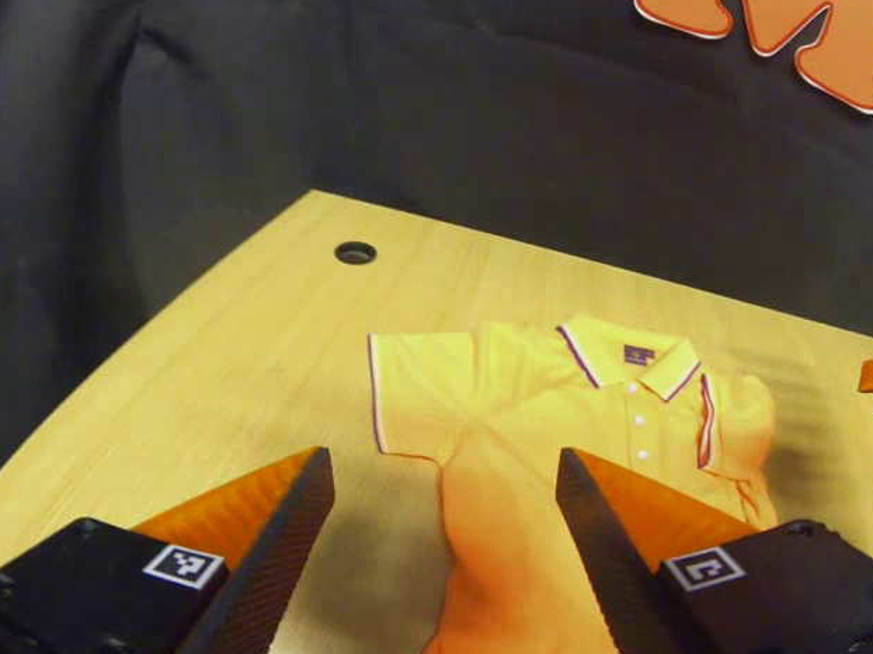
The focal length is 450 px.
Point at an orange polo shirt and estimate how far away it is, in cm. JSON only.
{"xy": [497, 396], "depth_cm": 42.0}
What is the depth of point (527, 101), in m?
0.55
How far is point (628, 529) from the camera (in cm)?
8.7
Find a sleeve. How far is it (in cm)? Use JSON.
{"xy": [423, 364], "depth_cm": 44.5}
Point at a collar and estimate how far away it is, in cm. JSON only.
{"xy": [622, 354], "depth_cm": 49.3}
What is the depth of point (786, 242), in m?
0.55
